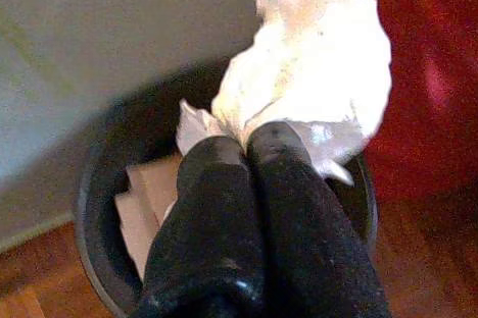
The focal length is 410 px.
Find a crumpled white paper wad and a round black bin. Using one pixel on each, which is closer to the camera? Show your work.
Crumpled white paper wad: at (309, 55), depth ≈ 11.3 cm
Round black bin: at (99, 240), depth ≈ 40.5 cm
Comparison: 11.3 < 40.5
Answer: crumpled white paper wad
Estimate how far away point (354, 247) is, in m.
0.061
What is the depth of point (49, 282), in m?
0.657
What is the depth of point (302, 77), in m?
0.111
